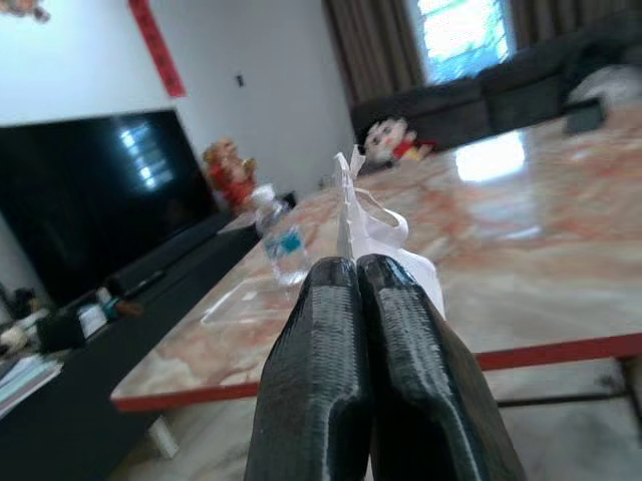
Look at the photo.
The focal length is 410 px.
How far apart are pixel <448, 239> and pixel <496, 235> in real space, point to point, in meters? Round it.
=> 0.06 meters
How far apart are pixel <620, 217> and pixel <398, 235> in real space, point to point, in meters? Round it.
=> 0.37 meters
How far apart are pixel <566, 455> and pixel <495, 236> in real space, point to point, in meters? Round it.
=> 0.71 meters
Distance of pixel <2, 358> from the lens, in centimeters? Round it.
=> 110 centimeters
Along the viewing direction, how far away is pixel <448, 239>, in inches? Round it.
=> 20 inches
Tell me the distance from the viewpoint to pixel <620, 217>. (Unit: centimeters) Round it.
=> 41 centimeters
